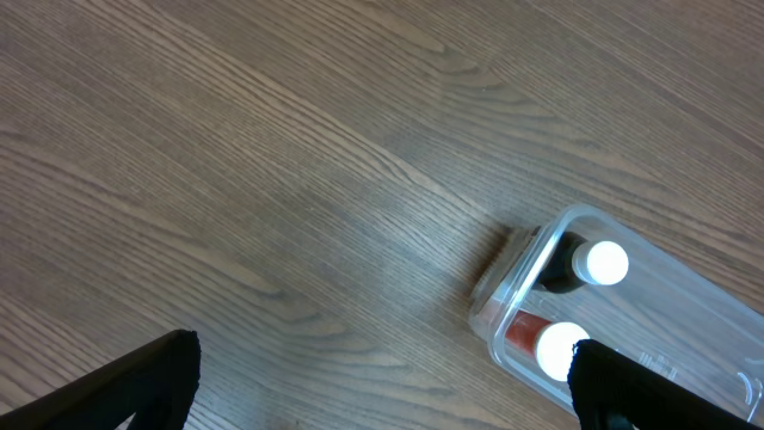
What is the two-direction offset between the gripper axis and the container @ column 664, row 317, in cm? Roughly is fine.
To line the gripper up with the container @ column 664, row 317 in its own frame, it should move 28 centimeters right and 18 centimeters down.
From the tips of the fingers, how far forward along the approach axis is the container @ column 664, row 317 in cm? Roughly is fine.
The approach-axis offset between the TCP and the container @ column 664, row 317 is 23 centimeters.
